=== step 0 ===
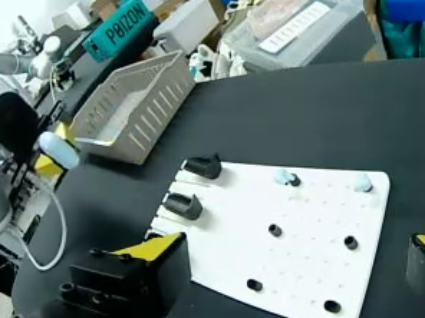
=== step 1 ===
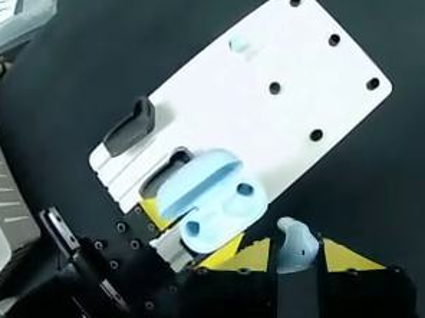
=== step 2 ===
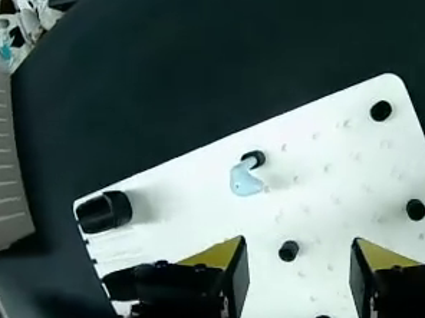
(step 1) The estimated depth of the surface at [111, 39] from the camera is 322 millimetres.
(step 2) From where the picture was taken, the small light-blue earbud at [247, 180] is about 158 millimetres away.
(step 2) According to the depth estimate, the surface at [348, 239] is 164 millimetres from the camera.
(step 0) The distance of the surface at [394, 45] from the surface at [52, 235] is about 1439 millimetres.
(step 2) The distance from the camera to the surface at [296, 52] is 176 millimetres.
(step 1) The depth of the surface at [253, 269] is 95 millimetres.
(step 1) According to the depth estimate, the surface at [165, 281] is 172 millimetres from the camera.
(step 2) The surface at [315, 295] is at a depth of 177 millimetres.
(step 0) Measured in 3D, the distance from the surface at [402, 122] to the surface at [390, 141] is 30 millimetres.
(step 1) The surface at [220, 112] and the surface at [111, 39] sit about 162 millimetres from each other.
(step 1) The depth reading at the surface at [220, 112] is 292 millimetres.
